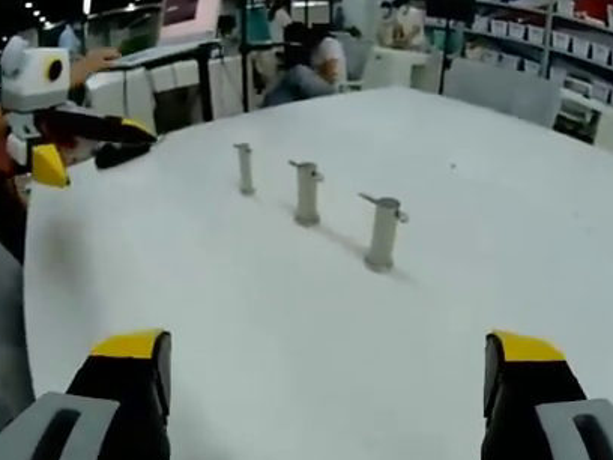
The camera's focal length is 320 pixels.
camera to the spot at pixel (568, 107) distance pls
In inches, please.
99.2 in
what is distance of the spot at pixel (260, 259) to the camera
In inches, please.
11.4 in
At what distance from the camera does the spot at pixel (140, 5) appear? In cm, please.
400.3 cm
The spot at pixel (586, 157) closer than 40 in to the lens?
yes
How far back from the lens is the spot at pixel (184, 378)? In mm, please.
185 mm
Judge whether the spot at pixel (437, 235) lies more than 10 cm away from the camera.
yes
